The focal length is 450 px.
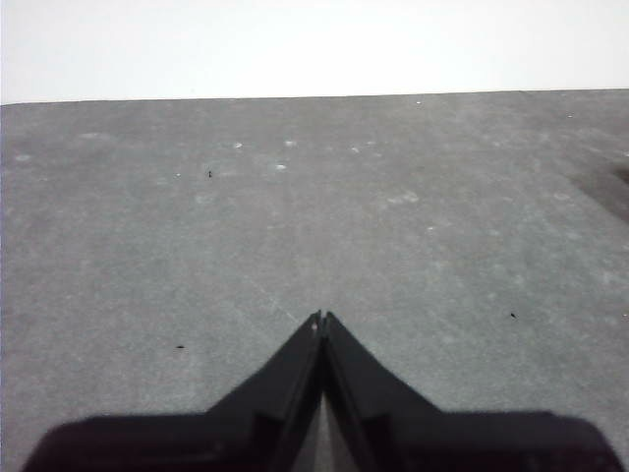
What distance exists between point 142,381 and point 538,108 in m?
0.674

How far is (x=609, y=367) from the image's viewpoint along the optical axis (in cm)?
26.7

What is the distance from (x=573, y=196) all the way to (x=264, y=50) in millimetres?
475

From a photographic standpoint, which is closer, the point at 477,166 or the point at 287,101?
the point at 477,166

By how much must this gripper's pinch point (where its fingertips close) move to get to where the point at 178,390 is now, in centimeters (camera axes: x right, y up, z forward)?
(-7.9, -5.8, 11.5)

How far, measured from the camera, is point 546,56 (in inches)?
29.39

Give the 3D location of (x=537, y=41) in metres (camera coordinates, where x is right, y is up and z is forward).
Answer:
(0.350, 0.317, 0.730)

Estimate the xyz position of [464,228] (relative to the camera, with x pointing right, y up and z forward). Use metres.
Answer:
(0.126, 0.007, 0.396)

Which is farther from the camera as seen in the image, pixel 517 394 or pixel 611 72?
pixel 611 72

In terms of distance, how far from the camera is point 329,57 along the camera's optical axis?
69.8cm

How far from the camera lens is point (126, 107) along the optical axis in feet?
2.168

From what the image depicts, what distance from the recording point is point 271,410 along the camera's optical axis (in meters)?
0.079

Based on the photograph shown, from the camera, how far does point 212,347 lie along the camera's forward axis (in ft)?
0.901

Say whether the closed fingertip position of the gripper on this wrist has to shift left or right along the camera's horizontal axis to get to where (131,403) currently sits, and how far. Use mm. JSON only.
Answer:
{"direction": "left", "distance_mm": 102}

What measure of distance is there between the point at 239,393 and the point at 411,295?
0.809ft

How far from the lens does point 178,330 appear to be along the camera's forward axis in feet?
0.937

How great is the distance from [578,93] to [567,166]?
335 millimetres

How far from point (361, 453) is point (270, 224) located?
0.328 m

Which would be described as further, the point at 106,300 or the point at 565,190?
the point at 565,190

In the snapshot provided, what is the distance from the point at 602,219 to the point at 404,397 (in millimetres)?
411

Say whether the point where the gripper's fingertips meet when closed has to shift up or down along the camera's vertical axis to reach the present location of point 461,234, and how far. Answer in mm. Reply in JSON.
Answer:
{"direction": "up", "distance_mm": 29}

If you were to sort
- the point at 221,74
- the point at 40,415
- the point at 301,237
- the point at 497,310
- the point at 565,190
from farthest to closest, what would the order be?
the point at 221,74 > the point at 565,190 > the point at 301,237 > the point at 497,310 > the point at 40,415

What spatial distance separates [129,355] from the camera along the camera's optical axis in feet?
0.880

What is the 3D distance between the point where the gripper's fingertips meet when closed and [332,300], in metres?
0.181

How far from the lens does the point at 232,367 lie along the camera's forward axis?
0.262 m

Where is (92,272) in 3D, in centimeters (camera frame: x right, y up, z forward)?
(-17.1, -2.7, 33.4)

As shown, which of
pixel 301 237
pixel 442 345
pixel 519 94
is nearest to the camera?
pixel 442 345
